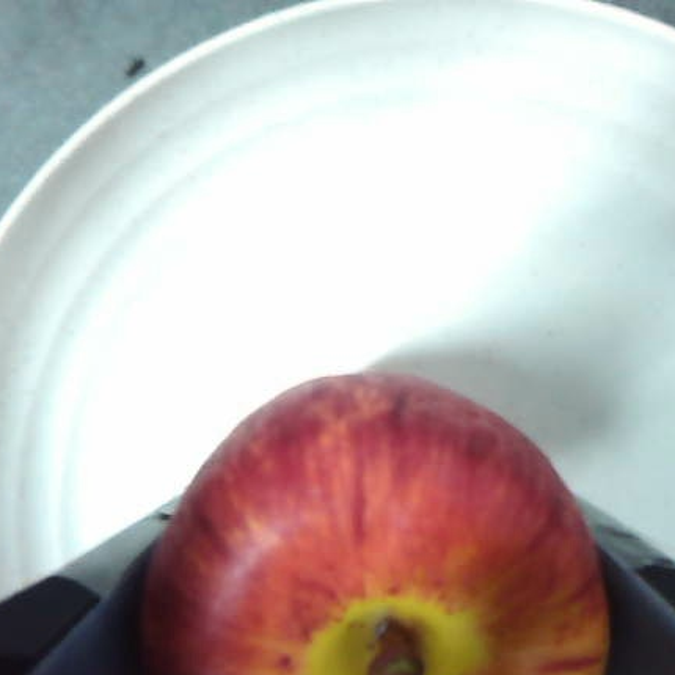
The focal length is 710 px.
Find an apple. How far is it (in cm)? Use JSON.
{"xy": [374, 540], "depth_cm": 8.5}
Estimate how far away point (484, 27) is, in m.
0.13
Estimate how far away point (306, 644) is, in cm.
8.5
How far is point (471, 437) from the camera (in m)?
0.09
